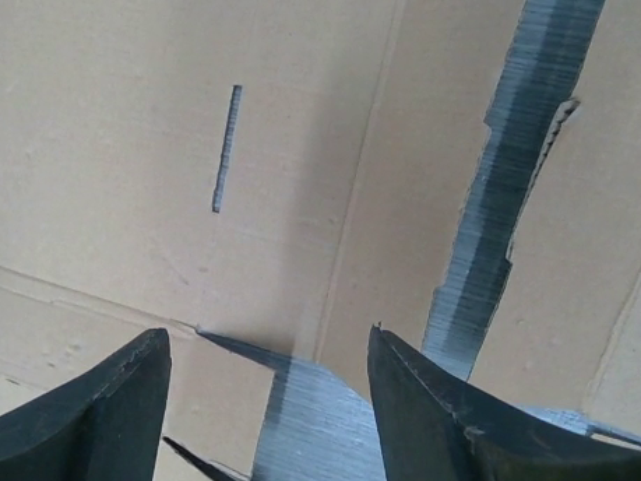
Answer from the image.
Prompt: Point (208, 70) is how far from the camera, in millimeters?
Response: 256

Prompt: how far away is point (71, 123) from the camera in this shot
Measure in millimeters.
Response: 274

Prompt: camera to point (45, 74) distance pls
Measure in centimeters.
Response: 27.4

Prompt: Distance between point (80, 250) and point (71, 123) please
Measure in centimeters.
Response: 6.6

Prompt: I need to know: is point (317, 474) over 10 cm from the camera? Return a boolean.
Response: true

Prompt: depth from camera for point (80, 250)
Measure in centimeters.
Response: 28.1

